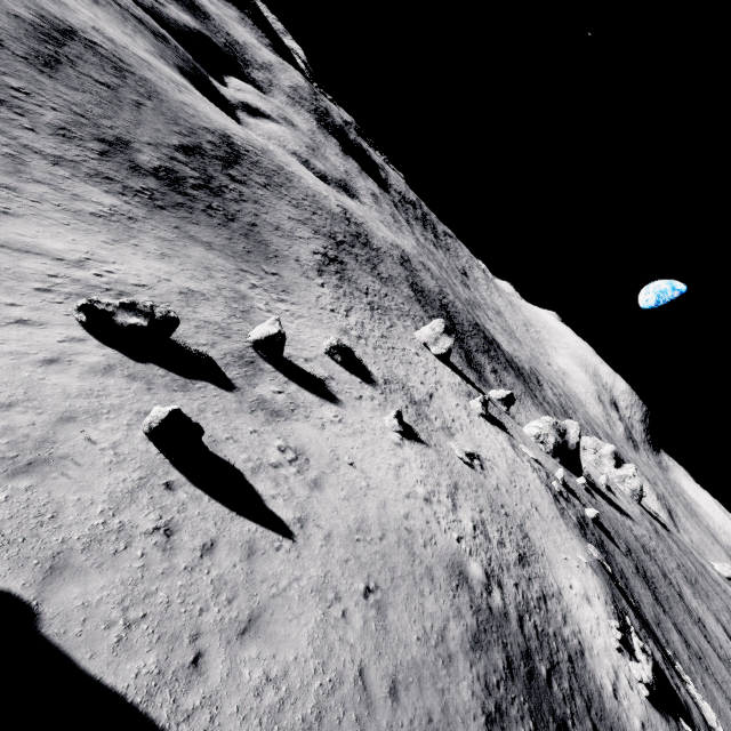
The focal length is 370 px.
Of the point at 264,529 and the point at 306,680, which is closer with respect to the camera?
the point at 306,680

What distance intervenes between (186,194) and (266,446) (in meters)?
30.2

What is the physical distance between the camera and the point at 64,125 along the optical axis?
87.0 ft

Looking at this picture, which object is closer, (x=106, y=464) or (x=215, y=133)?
(x=106, y=464)

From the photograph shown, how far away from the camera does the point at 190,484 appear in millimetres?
10070

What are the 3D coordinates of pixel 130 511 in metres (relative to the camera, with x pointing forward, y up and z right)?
(8.35, -3.33, -5.36)

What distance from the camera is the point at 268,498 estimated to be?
1159cm

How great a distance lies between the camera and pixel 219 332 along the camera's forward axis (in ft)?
66.1

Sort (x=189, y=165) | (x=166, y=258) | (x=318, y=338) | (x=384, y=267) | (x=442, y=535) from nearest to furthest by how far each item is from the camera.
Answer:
(x=442, y=535)
(x=166, y=258)
(x=318, y=338)
(x=189, y=165)
(x=384, y=267)

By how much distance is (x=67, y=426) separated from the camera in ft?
30.5

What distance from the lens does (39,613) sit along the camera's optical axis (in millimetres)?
5992

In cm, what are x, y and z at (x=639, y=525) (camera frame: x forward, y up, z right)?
(6844, -3005, 5122)

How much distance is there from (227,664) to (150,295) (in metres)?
16.9

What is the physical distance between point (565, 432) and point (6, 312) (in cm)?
6870

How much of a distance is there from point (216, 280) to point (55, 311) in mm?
14837

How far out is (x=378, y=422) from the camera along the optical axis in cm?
2456

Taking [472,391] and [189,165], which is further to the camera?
[472,391]

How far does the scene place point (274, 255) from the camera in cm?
4028

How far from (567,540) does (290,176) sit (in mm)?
65768

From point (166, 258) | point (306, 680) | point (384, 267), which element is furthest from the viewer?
point (384, 267)

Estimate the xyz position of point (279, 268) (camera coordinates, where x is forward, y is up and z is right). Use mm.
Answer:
(38969, 10290, -9194)

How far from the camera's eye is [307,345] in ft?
91.8

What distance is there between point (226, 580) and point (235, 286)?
80.0 ft
